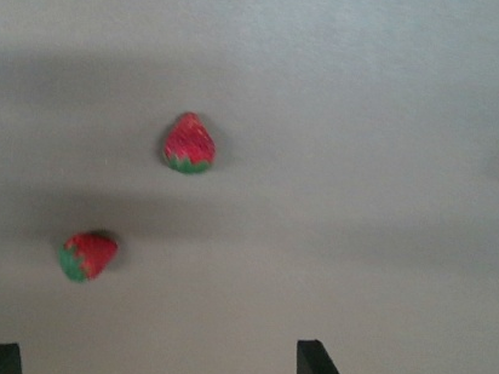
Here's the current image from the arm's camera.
The left/right displacement of the small red strawberry at pixel (189, 149) relative to the tool tip is 1.1 centimetres to the right.
Along the gripper's pointing direction, the small red strawberry at pixel (189, 149) lies ahead of the fingertips by 12.3 centimetres.
